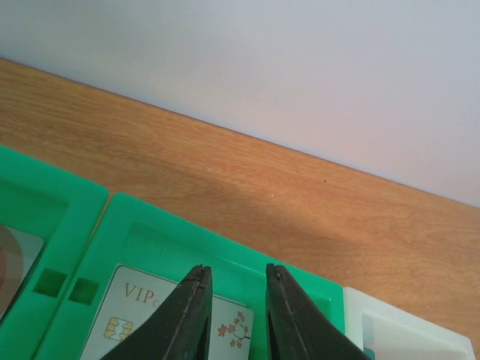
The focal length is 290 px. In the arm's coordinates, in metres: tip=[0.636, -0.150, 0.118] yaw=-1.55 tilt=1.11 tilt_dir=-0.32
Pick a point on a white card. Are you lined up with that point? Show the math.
White card: pixel (136, 292)
Spot straight below the gripper: (142, 312)
Gap right in the image ≈ -0.013 m
Gap up in the image ≈ 0.005 m
Image right, in the arm's axes = (cos(yaw), sin(yaw)) = (cos(-1.55), sin(-1.55)) = (0.021, -1.000)
Image up, in the arm's axes = (-sin(yaw), cos(yaw)) = (1.000, 0.021)
Move = gap right × image right + gap up × image up = -0.013 × (0.021, -1.000) + 0.005 × (1.000, 0.021) = (0.005, 0.013) m
Goal = tip + move = (0.636, -0.150) + (0.005, 0.013) = (0.641, -0.137) m
Distance to move = √(0.005² + 0.013²) = 0.014 m
Lined up (within 0.02 m)? 0.014 < 0.02, so yes
